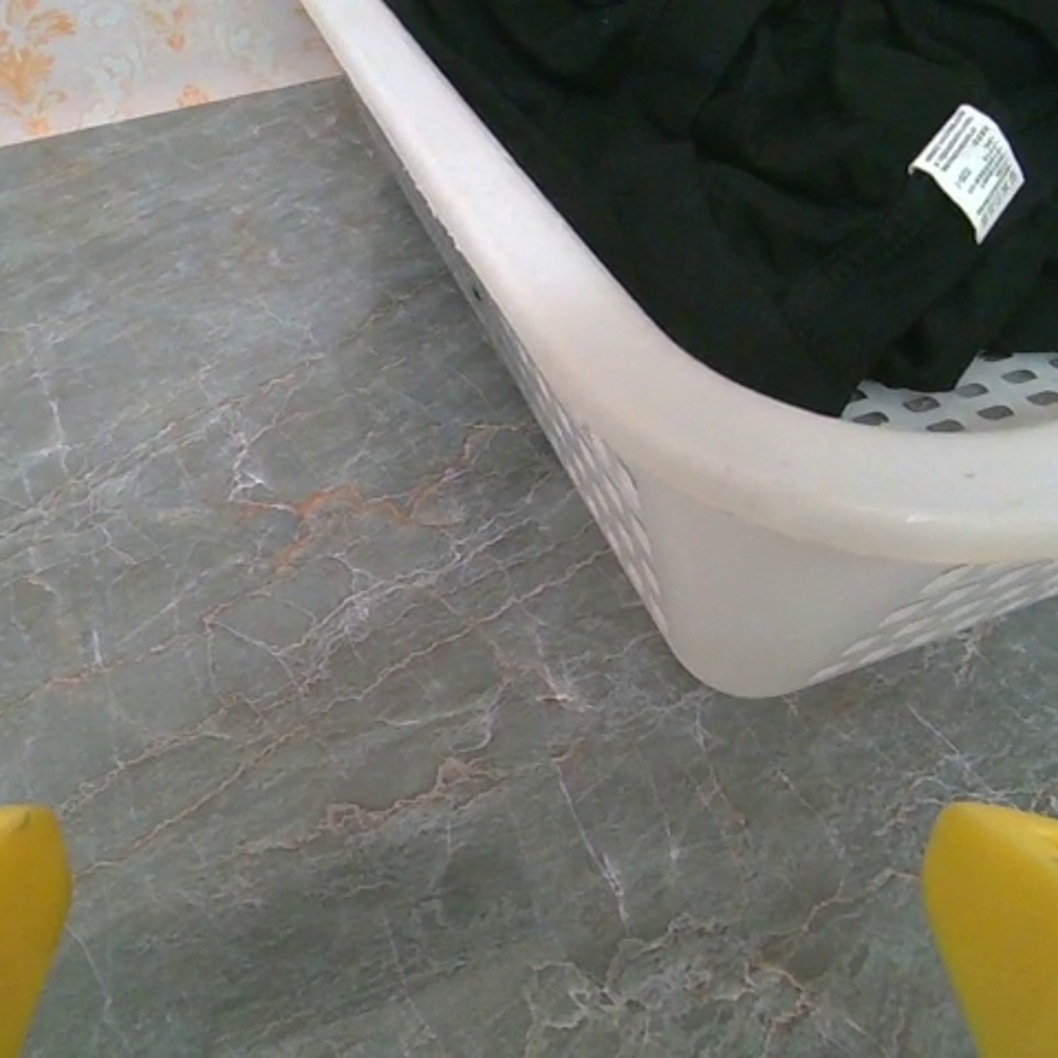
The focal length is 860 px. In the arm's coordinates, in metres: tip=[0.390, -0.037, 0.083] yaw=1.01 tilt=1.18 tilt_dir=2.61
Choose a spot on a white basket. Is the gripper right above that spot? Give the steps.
White basket: pixel (770, 497)
Spot straight below the gripper: (529, 1000)
Offset right in the image ≈ 0.027 m
Offset up in the image ≈ 0.016 m
Image right, in the arm's axes = (cos(yaw), sin(yaw)) = (cos(1.01), sin(1.01)) = (0.532, 0.847)
Image up, in the arm's axes = (-sin(yaw), cos(yaw)) = (-0.847, 0.532)
Move = offset right × image right + offset up × image up = 0.027 × (0.532, 0.847) + 0.016 × (-0.847, 0.532) = (0.001, 0.031) m
Goal = tip + move = (0.390, -0.037) + (0.001, 0.031) = (0.391, -0.006) m
Length of the move = √(0.001² + 0.031²) = 0.031 m
Lined up (within 0.02 m)? 0.031 ≥ 0.02, so no
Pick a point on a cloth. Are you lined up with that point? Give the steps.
Cloth: pixel (726, 144)
Spot straight below the gripper: (529, 1000)
Offset right in the image ≈ 0.062 m
Offset up in the image ≈ 0.193 m
Image right, in the arm's axes = (cos(yaw), sin(yaw)) = (cos(1.01), sin(1.01)) = (0.532, 0.847)
Image up, in the arm's axes = (-sin(yaw), cos(yaw)) = (-0.847, 0.532)
Move = offset right × image right + offset up × image up = 0.062 × (0.532, 0.847) + 0.193 × (-0.847, 0.532) = (-0.130, 0.155) m
Goal = tip + move = (0.390, -0.037) + (-0.130, 0.155) = (0.260, 0.118) m
Length of the move = √((-0.130)² + 0.155²) = 0.202 m
Lined up (within 0.02 m)? 0.202 ≥ 0.02, so no
